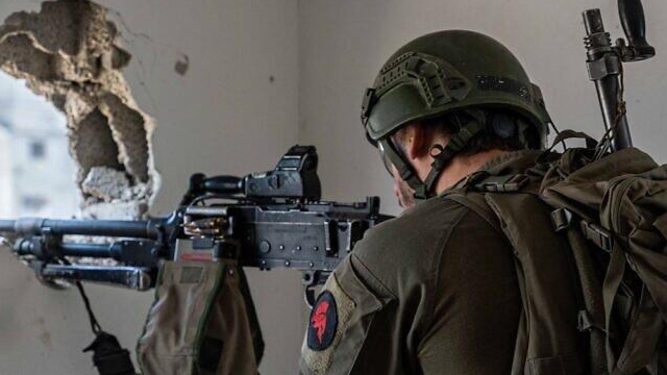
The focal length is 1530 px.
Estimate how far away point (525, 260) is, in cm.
193.5
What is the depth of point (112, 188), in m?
3.093
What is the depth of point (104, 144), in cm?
309.6
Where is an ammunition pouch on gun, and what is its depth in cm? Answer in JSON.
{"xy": [201, 334], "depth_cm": 252.9}
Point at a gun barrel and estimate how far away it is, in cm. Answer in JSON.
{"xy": [73, 226], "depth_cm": 275.9}
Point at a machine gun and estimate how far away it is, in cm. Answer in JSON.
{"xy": [205, 229], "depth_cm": 258.2}
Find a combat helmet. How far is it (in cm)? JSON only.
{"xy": [450, 90], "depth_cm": 215.4}
